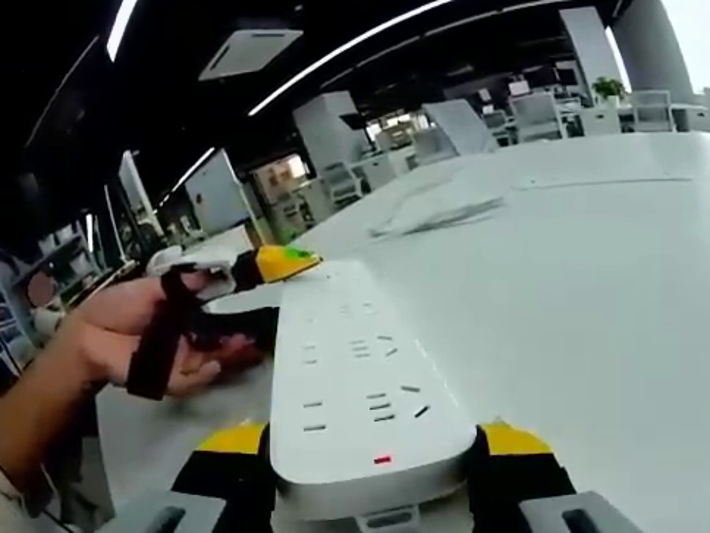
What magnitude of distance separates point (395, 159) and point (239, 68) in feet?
7.182

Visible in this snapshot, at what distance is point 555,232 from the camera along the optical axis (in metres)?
0.252

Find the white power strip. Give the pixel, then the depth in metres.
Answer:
[363,385], 0.111 metres

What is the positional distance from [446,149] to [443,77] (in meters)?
2.998

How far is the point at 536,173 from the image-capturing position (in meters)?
0.465

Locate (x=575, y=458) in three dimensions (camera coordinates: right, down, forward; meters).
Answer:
(0.085, 0.073, 0.079)

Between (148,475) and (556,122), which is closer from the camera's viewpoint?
(148,475)

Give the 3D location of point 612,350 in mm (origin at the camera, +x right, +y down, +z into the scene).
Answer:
(132, 41, 114)

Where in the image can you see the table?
(668, 269)

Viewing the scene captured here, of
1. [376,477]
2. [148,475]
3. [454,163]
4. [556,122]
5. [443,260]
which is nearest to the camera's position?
[376,477]

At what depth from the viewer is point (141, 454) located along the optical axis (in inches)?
6.79

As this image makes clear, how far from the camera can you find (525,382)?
127mm

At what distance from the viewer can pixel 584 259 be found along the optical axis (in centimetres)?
19.5

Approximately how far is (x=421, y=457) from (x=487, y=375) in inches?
3.39

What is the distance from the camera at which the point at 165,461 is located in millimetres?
160

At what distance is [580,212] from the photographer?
269 millimetres

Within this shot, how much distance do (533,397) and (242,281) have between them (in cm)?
23.8

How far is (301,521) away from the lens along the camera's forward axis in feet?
0.323

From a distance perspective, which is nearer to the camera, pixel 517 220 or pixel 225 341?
pixel 225 341
